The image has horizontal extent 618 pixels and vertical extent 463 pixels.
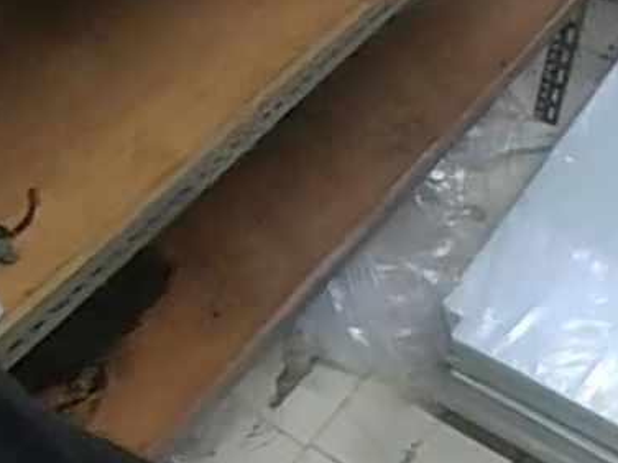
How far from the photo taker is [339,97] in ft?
4.96

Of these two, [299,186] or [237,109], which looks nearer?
[237,109]

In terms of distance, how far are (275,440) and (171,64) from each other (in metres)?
0.72

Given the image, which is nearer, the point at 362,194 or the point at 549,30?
the point at 362,194

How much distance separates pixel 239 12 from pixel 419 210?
2.207ft

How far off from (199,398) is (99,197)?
40.6 cm

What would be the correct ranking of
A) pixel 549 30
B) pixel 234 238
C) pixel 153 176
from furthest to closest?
pixel 549 30 → pixel 234 238 → pixel 153 176

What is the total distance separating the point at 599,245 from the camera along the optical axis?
4.628 feet

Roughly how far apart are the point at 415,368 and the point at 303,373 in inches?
7.42

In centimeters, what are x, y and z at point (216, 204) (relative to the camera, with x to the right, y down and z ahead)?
(-11.9, -3.4, 123.9)

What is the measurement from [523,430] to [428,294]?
27.6 cm

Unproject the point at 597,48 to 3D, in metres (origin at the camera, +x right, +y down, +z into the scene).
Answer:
(0.646, -0.409, 2.118)

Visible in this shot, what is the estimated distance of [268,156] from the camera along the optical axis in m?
1.36

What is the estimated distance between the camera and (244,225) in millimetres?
1248

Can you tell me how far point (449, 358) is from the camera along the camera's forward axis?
1.40 m

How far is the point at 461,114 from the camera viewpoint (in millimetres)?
1452

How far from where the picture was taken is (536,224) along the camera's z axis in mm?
1462

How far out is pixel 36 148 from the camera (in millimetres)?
909

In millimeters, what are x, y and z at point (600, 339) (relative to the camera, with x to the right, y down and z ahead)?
(410, 151, 1301)

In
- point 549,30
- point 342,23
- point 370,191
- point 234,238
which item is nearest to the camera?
point 342,23

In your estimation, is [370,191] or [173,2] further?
[370,191]

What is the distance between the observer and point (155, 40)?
102.6 centimetres

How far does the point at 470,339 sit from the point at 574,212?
10.27 inches
